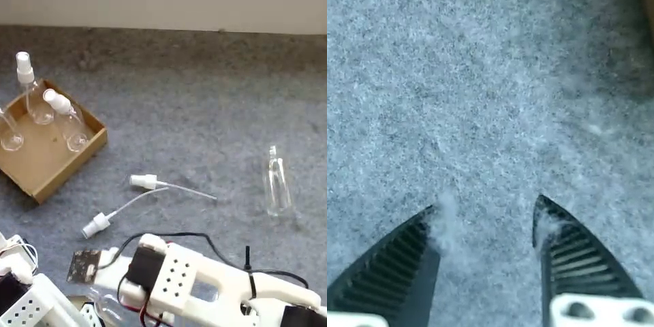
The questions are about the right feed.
Point (405,91) sits 15.1 cm from the camera.
The depth at point (424,272) is 10.1 cm.
From the look of it, point (551,193) is 14.4 cm from the camera.
Between point (424,272) and point (382,45), the distance is 10.1 cm.
Relative to the camera, point (434,113) sits at a depth of 14.9 cm.
The z-distance from the camera to point (448,121) is 14.9 cm.
Point (382,45) is at a depth of 15.3 cm.
